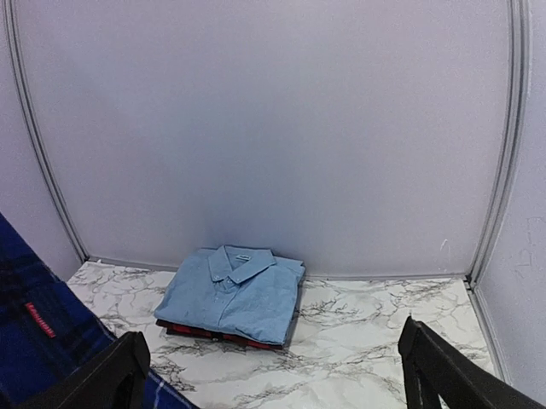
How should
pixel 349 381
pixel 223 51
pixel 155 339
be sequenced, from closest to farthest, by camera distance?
pixel 349 381 → pixel 223 51 → pixel 155 339

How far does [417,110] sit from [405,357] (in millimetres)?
506

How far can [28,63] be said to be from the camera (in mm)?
587

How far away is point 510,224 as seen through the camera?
467 millimetres

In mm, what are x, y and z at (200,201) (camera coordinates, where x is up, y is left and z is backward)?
(1, 151, -672)

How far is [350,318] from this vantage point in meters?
0.564

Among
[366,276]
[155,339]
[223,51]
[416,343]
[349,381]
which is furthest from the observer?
[366,276]

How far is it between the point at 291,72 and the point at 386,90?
0.178 meters

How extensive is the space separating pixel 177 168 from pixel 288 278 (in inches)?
13.60

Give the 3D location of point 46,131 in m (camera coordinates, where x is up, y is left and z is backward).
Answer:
(0.207, 0.644, -0.680)

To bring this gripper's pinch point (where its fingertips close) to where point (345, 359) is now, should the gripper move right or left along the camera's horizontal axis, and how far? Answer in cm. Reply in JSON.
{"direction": "right", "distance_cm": 14.5}

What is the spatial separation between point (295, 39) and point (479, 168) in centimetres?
44.6

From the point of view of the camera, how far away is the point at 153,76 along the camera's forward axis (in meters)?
0.552

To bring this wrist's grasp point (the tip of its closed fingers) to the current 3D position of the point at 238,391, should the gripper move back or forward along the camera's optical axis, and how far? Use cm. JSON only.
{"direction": "forward", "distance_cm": 34.9}

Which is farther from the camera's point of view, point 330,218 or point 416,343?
point 330,218

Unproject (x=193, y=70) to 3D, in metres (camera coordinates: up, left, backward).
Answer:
(0.261, 0.144, -0.532)

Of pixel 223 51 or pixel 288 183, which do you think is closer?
pixel 223 51

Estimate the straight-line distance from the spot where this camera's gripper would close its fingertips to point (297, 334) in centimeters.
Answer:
50.6

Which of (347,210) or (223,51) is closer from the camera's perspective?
(223,51)

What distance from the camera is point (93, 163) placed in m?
0.693

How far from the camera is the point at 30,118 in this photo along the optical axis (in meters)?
0.660

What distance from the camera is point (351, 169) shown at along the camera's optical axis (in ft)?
1.843

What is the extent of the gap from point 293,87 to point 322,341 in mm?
487

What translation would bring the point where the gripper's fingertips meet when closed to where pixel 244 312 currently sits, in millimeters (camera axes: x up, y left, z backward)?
(-154, 41, -428)

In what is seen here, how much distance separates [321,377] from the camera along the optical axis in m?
0.450

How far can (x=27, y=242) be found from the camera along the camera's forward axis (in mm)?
678

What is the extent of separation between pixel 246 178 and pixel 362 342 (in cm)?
41.1
